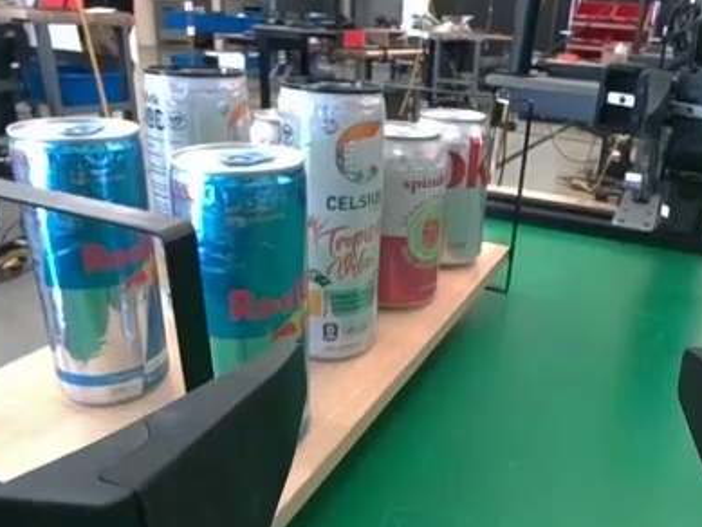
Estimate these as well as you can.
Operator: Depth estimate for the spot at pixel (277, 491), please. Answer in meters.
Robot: The spot at pixel (277, 491) is at a depth of 0.095 m.
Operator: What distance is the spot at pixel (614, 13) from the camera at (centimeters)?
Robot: Along the camera's viewing axis, the spot at pixel (614, 13) is 398.7 cm out.
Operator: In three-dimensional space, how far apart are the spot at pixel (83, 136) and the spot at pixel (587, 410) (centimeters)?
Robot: The vector from the spot at pixel (83, 136) to the spot at pixel (587, 410) has a length of 32.6 cm.
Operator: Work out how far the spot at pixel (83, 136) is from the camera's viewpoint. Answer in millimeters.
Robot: The depth of the spot at pixel (83, 136) is 273 mm.
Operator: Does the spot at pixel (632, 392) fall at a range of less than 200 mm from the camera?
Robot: no
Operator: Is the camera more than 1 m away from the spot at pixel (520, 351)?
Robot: no
